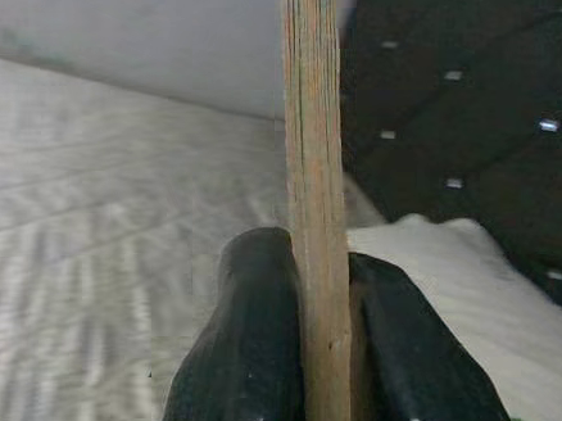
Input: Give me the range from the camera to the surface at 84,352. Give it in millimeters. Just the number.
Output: 564
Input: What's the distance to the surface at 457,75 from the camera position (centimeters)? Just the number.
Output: 105.4
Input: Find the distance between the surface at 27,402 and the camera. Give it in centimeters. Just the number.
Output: 48.6
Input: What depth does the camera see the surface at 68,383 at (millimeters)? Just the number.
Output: 522
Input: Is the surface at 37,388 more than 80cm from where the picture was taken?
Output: No
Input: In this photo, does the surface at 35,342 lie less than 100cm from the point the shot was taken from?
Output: Yes
